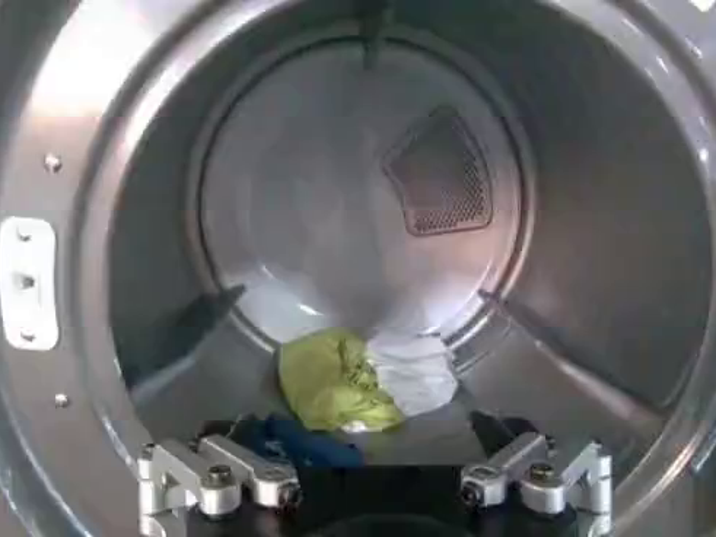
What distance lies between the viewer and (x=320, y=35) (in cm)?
7.7

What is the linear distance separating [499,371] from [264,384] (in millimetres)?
37

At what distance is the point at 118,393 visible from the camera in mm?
29

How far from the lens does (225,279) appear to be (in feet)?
0.28

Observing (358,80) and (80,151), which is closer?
(80,151)

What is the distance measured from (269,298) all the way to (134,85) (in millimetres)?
64

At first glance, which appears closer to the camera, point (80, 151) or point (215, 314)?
point (80, 151)

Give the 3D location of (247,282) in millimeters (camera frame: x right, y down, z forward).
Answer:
(-20, 3, 86)

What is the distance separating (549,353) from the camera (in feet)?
0.23

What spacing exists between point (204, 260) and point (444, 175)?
4.4cm

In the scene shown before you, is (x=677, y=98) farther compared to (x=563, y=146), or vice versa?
(x=563, y=146)

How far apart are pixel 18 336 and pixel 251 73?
62mm

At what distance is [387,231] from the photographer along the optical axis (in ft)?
0.29

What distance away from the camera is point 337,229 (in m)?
0.09

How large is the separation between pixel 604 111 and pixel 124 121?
0.05m

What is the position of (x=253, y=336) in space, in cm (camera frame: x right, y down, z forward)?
(-1.9, 1.2, 8.4)

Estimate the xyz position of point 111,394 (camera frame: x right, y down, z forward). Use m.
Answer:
(-0.015, 0.008, 0.029)

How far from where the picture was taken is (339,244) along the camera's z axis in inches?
3.44

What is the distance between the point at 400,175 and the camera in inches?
3.36

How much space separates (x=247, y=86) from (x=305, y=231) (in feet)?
0.09

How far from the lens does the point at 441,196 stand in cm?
8.6
